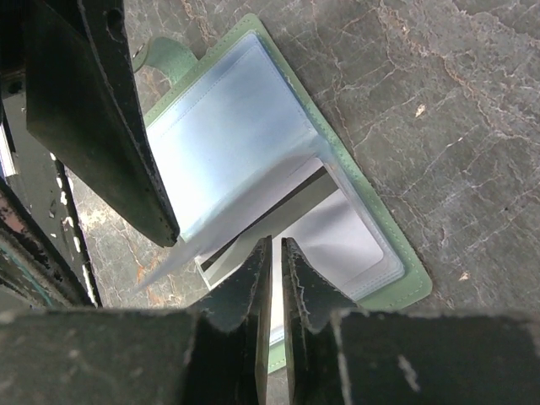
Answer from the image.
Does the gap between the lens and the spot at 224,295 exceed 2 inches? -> Yes
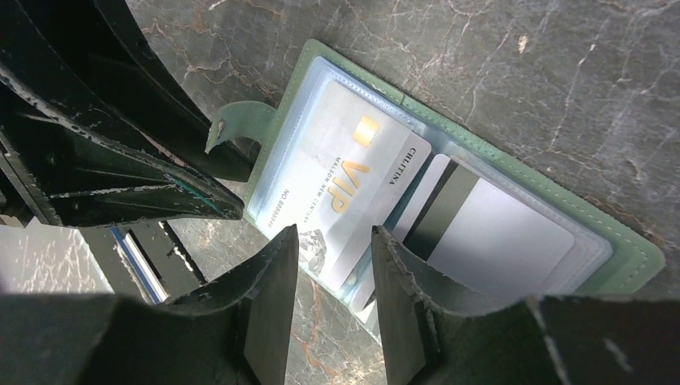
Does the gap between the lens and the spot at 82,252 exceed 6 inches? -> Yes
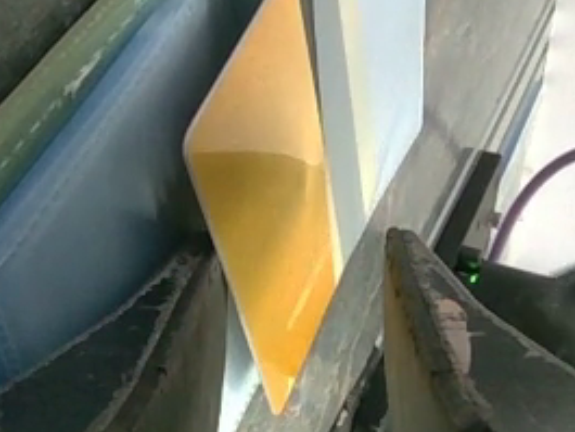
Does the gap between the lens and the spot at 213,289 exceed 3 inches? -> Yes
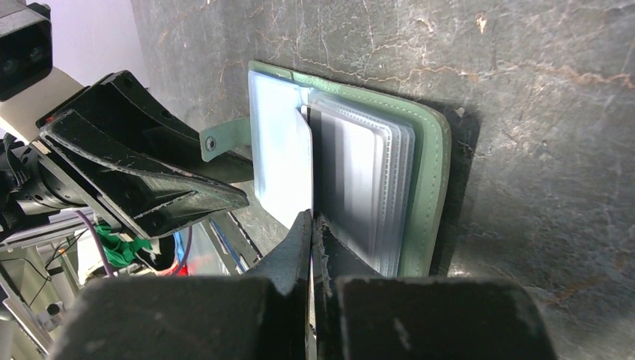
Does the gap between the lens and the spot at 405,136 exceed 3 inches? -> Yes
